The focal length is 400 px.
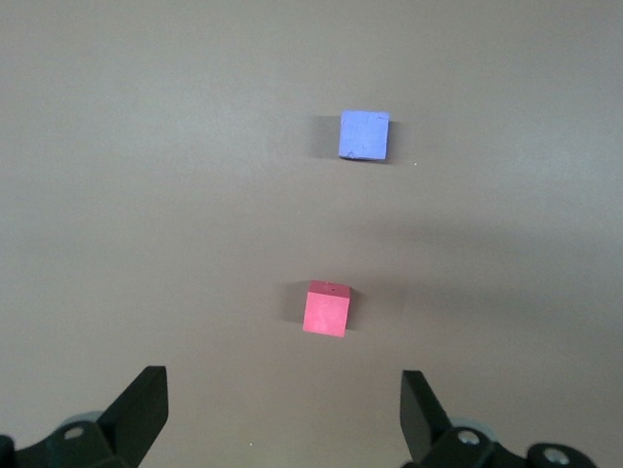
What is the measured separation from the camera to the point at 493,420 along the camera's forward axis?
2.061 ft

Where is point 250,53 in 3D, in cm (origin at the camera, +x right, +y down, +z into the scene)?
(-8.7, -25.7, 57.0)

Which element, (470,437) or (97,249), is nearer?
(470,437)

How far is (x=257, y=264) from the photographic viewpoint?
0.617 meters

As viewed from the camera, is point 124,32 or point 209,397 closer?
point 124,32

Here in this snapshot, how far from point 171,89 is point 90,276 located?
1.064 feet

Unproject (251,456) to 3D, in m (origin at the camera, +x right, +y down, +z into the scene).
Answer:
(-0.103, 0.381, 0.669)

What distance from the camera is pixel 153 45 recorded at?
57.7cm

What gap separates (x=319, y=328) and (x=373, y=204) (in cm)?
19.8

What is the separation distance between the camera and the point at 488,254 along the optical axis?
0.589 meters

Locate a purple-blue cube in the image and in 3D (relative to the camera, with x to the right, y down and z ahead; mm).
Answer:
[365, 135], at (70, -127, 521)

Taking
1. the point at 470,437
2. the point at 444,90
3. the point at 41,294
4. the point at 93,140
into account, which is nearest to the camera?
the point at 470,437

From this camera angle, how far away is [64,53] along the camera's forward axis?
1.928 feet

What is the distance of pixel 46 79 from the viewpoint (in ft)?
1.952

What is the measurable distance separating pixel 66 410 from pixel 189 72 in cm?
60.6

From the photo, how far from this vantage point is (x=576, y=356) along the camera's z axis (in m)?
0.603

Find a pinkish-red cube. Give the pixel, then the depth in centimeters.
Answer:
[326, 308], 56.0 centimeters

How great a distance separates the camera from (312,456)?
2.169 feet

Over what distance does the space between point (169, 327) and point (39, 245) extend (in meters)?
0.249
